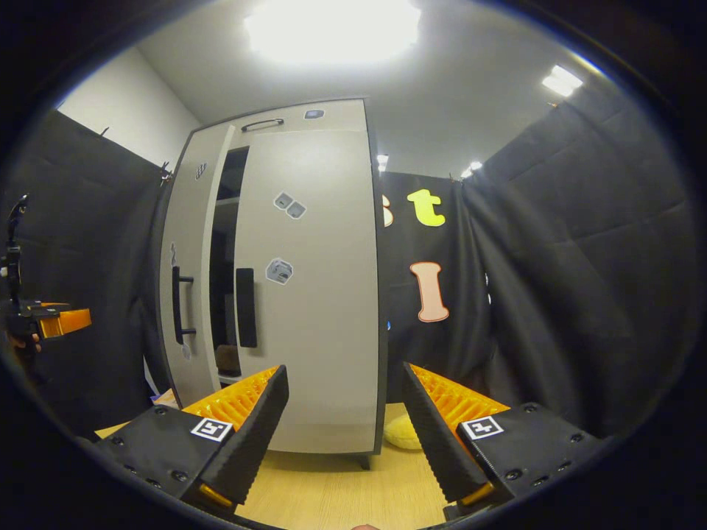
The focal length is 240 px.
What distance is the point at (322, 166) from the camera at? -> Approximately 41.4 cm.
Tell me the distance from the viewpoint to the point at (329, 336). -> Approximately 37.0 cm.
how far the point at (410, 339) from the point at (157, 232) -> Approximately 158.7 cm.
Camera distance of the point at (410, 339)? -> Approximately 100.9 cm.
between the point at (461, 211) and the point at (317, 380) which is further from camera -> The point at (461, 211).
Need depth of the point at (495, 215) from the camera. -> Approximately 105.0 cm.
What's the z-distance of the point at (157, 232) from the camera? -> Approximately 106.6 cm.
